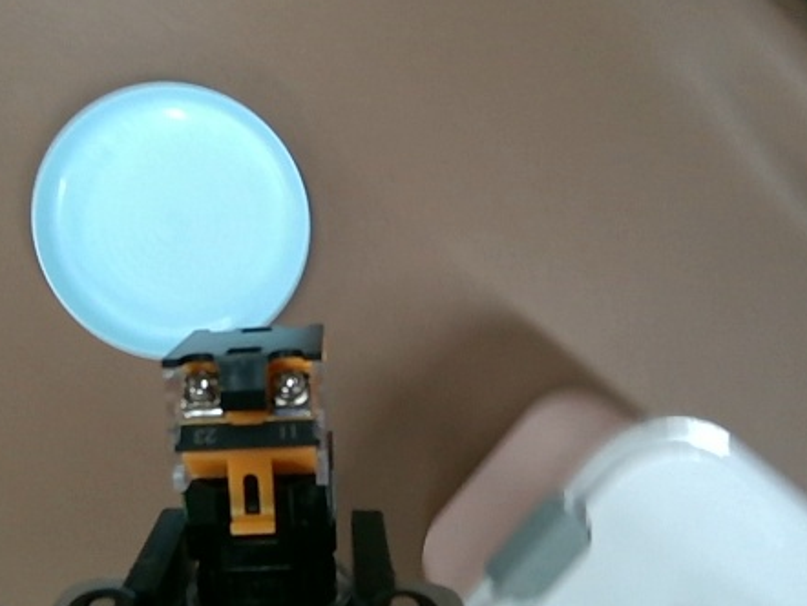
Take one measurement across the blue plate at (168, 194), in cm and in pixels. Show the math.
Physical span ≈ 18.4 cm
Edges: (37, 255), (299, 174)
Span in pixels = √((299 − 37)² + (255 − 174)²) = 274 px
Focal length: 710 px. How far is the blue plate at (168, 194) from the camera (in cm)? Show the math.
Depth = focal length × physical span ÷ span in pixels = 710 × 18.4 ÷ 274 = 47.7 cm
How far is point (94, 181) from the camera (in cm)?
48.1
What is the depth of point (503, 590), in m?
0.41
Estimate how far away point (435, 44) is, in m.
0.49
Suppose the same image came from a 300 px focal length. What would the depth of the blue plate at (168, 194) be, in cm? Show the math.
Depth = focal length × physical span ÷ span in pixels = 300 × 18.4 ÷ 274 = 20.1 cm
